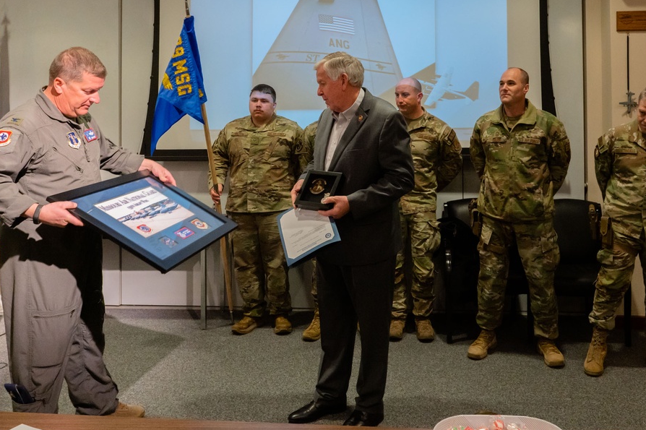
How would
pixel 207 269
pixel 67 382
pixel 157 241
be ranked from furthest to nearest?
pixel 207 269 → pixel 67 382 → pixel 157 241

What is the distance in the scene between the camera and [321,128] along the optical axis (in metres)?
2.40

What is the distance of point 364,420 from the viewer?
2.29 metres

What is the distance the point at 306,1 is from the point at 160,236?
301 cm

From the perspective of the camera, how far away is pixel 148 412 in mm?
2575

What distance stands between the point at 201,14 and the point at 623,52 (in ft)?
10.2

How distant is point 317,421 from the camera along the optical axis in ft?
8.09

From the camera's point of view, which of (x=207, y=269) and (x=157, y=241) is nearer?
(x=157, y=241)

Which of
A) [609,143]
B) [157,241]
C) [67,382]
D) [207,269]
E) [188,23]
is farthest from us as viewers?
[207,269]

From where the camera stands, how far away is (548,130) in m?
3.27

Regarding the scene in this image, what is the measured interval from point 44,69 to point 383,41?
107 inches

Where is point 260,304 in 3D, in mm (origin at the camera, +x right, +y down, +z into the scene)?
(-455, 651, 4004)

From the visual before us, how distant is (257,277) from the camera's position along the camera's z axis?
13.1 ft

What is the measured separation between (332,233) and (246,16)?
2775mm

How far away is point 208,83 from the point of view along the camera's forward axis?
4.30 m

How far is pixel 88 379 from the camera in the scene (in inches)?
89.1

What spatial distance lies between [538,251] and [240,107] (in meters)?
2.39

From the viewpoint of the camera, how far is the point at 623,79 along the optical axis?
389cm

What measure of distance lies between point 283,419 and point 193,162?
248 cm

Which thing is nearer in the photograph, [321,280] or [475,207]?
[321,280]

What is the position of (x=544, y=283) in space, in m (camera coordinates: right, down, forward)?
(1.31, 0.41, 3.30)

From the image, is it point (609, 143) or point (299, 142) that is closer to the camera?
point (609, 143)

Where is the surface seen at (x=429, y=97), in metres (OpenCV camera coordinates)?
(0.79, -0.87, 4.13)
